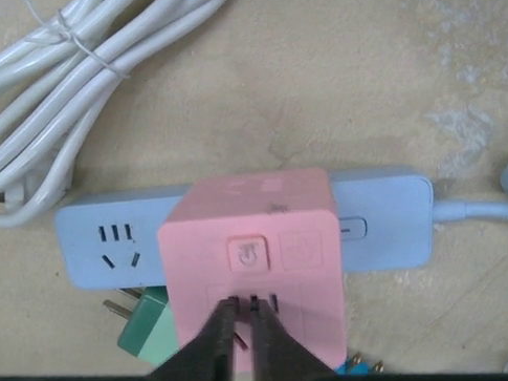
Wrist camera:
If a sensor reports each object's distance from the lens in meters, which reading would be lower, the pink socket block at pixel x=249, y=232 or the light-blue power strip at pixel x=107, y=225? the pink socket block
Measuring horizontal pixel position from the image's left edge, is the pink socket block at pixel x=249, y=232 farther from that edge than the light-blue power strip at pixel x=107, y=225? yes
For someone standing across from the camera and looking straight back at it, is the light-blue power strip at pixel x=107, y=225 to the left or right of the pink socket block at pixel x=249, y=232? right
